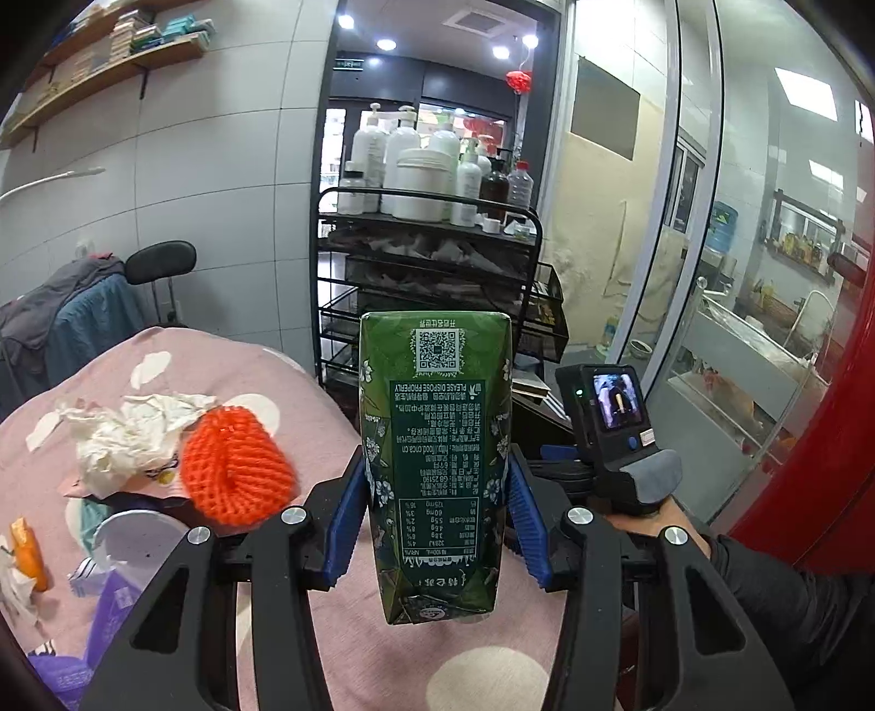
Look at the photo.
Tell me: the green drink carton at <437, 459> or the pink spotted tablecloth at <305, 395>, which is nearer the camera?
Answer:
The green drink carton.
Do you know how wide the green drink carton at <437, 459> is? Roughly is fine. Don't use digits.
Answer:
Four centimetres.
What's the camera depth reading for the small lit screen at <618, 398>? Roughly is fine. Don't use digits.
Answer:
Twenty-three centimetres.
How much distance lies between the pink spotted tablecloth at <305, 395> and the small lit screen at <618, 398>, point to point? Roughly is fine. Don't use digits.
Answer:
Twenty-nine centimetres.
